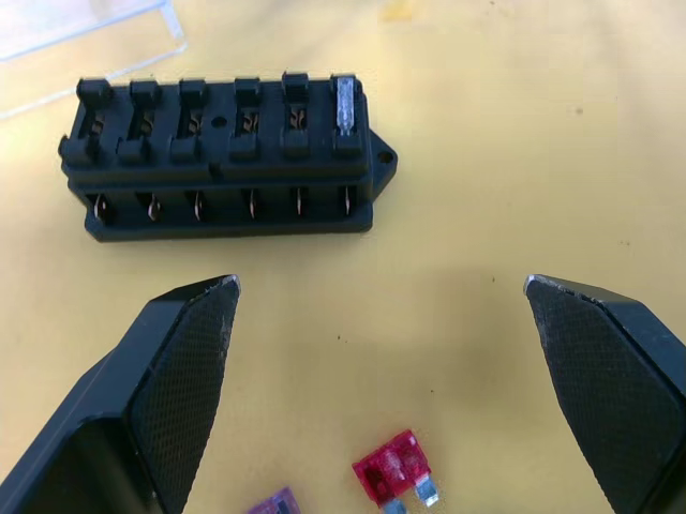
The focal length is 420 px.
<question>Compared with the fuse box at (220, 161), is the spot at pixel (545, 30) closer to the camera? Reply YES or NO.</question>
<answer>NO</answer>
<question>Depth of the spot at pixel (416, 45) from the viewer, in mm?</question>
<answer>173 mm from the camera.</answer>
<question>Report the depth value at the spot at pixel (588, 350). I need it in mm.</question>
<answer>The camera is 78 mm from the spot at pixel (588, 350).</answer>
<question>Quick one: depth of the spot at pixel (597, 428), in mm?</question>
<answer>Depth: 76 mm.</answer>
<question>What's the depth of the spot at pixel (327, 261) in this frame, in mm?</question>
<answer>Estimated at 132 mm.</answer>
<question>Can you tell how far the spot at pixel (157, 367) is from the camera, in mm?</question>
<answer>63 mm or so.</answer>
